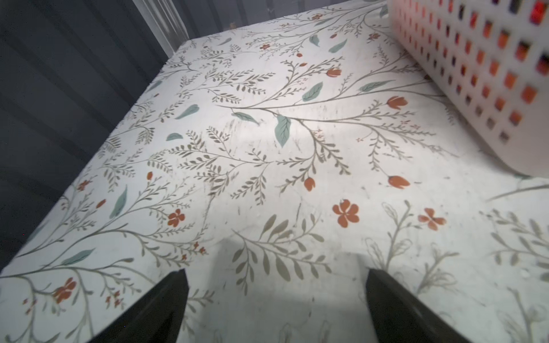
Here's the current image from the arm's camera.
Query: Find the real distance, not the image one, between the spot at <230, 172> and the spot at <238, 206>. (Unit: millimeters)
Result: ~33 millimeters
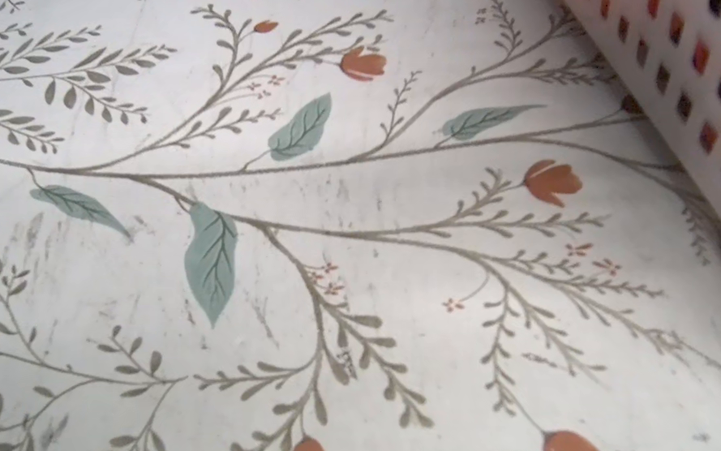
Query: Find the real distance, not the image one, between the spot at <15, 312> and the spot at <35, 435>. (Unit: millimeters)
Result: ~37 millimeters
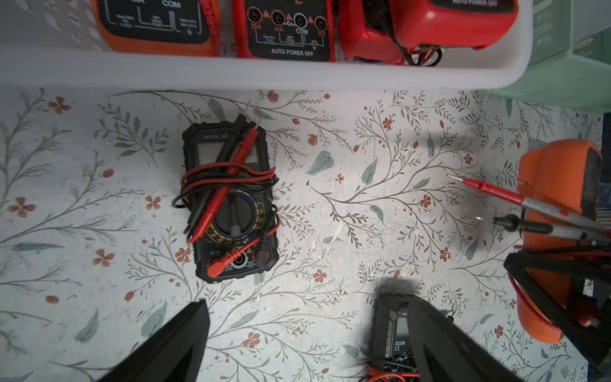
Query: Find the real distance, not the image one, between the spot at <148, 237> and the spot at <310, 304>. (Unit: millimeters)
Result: ~167 millimeters
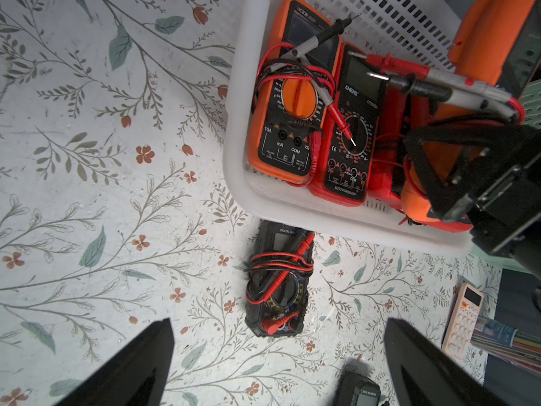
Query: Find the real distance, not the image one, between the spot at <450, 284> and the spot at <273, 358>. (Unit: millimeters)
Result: ~413 millimeters
